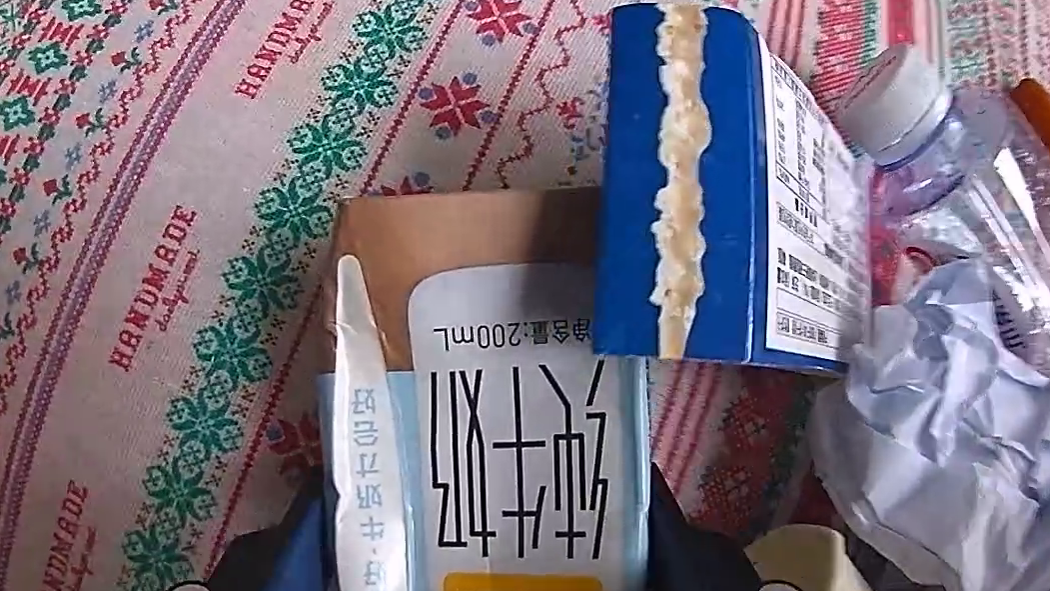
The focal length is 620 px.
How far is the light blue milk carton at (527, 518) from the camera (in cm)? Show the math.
Actual size ~ 5.0 cm
Endpoints: (334, 526), (646, 514)
Apparent size = sqrt((646 - 334)**2 + (526 - 514)**2) = 312 px
Distance = focal length * actual size / apparent size = 620 * 5.0 / 312 = 9.9 cm
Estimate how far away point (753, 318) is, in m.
0.083
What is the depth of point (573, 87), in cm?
14.4
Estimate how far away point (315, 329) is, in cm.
13.2
